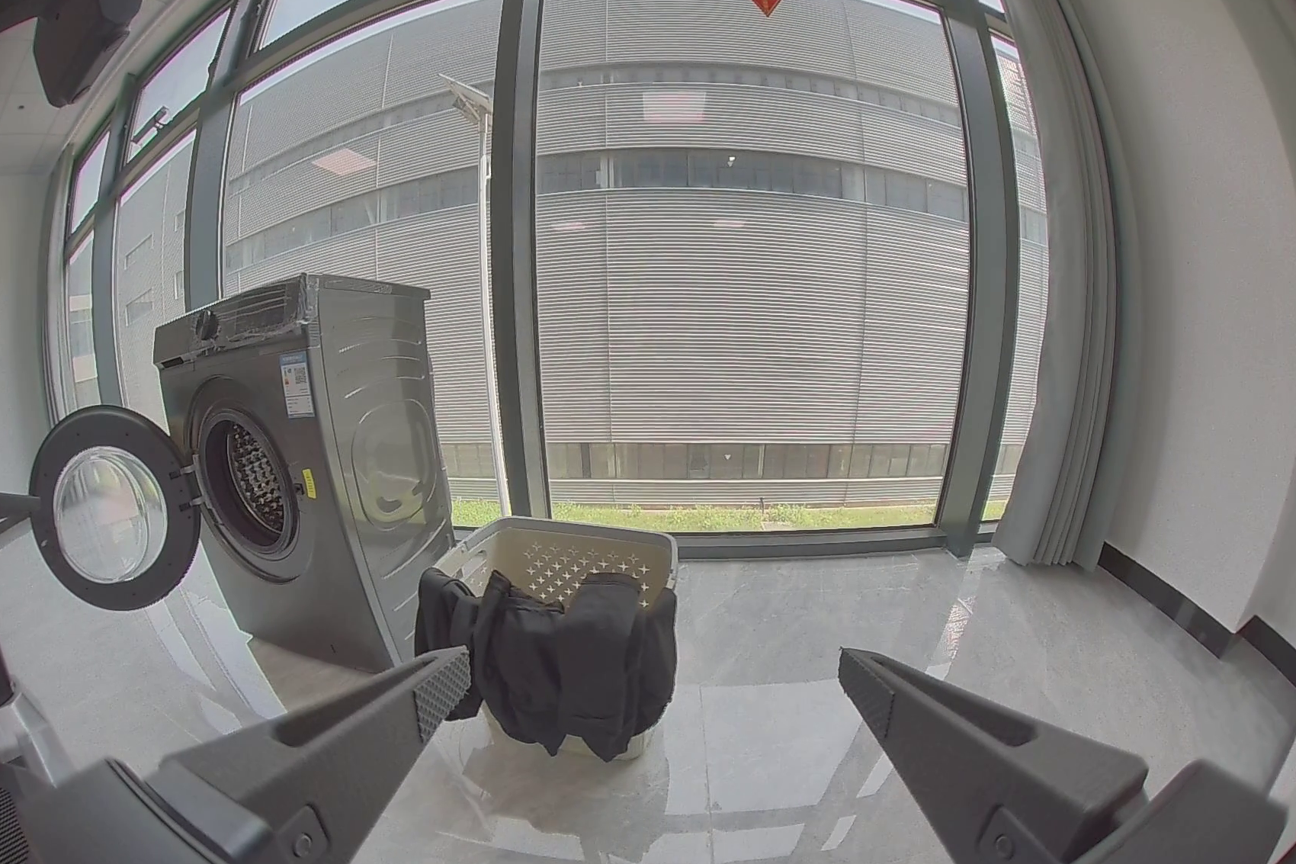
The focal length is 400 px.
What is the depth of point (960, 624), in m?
0.842
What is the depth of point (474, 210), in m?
1.019
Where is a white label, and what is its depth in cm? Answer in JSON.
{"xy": [294, 362], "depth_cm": 52.0}
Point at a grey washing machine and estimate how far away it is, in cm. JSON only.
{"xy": [299, 464], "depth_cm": 57.6}
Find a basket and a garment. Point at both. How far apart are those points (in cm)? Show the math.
Basket: at (543, 557), depth ≈ 78.0 cm
Garment: at (589, 671), depth ≈ 44.5 cm
Offset in the image plane ≈ 14.6 cm
Depth offset = 78.0 − 44.5 = 33.5 cm
Distance = √(offset in the image plane² + depth offset²) = √(14.6² + 33.5²) = 36.5 cm
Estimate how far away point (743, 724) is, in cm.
66.1
